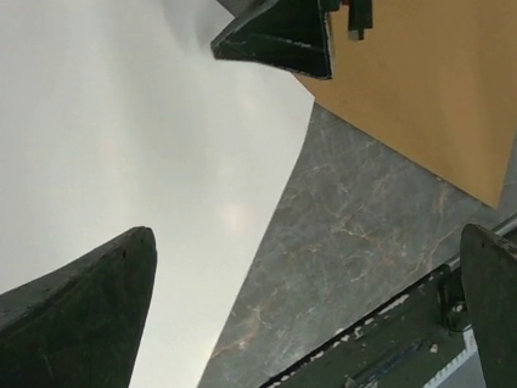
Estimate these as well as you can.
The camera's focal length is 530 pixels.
1. Is the white sheet at <22, 118> beyond where the jaws end up after a 9 cm advance along their pointing direction?
(A) Yes (B) No
A
2. Left/right offset of the white sheet at <22, 118> with respect to the end effector?
(A) 17 cm to the left (B) 17 cm to the right
A
